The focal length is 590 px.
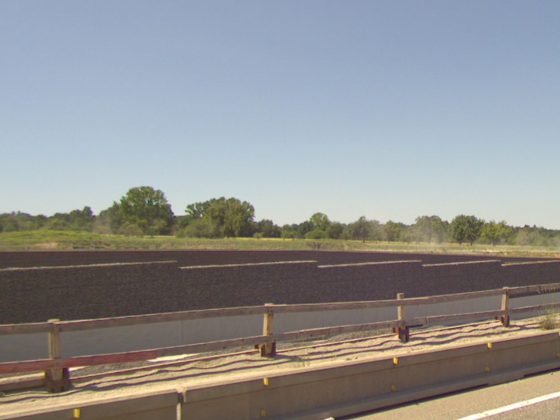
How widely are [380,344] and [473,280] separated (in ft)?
131

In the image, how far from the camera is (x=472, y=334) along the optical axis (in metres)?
13.6

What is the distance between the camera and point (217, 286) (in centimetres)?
3820

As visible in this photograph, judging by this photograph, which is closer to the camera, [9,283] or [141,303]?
[9,283]

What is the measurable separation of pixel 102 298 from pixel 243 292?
843 cm

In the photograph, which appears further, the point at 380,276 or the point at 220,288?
the point at 380,276

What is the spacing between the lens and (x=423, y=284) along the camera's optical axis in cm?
4661

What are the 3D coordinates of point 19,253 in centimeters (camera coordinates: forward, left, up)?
(7597, 2992, -507)

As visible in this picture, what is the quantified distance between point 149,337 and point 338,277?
13720 millimetres

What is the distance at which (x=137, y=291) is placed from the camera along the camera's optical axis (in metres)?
35.9

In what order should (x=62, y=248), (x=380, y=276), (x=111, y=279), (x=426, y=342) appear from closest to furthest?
(x=426, y=342)
(x=111, y=279)
(x=380, y=276)
(x=62, y=248)

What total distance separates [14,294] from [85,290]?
3.30 m

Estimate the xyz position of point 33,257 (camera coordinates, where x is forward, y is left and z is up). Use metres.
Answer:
(76.66, 28.62, -5.62)

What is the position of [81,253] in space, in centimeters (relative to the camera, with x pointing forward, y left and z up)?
(7965, 2428, -539)

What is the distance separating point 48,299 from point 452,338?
85.1 ft

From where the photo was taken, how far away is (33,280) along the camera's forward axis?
33409mm

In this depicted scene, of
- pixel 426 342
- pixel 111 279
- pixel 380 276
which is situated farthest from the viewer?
pixel 380 276

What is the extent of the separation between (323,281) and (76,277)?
15931 mm

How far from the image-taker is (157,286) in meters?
36.4

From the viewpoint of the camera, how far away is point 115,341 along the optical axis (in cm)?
3477

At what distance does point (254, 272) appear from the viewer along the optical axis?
3947 cm

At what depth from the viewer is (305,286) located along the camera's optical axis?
4125 centimetres

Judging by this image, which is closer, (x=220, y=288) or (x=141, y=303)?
(x=141, y=303)
